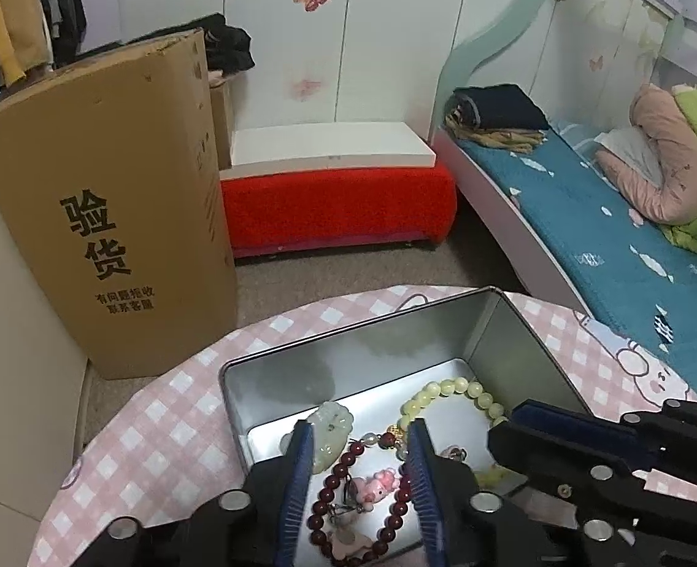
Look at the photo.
the pink checked tablecloth at x=147, y=465 observed depth	0.174 m
depth of the open silver tin at x=362, y=342	0.176 m
pixel x=356, y=264 distance from lens	1.358 m
sensor-to-pale jade pendant at x=331, y=431 distance	0.190 m
est. distance the open silver tin at x=362, y=342 to the bed at x=638, y=256	1.075 m
sensor-to-pixel x=132, y=541 distance	0.055 m
farther target (pixel x=568, y=86, the tall cardboard box at x=116, y=219)	pixel x=568, y=86
closer: the bed at x=638, y=256 or the red bench at x=337, y=207	the bed
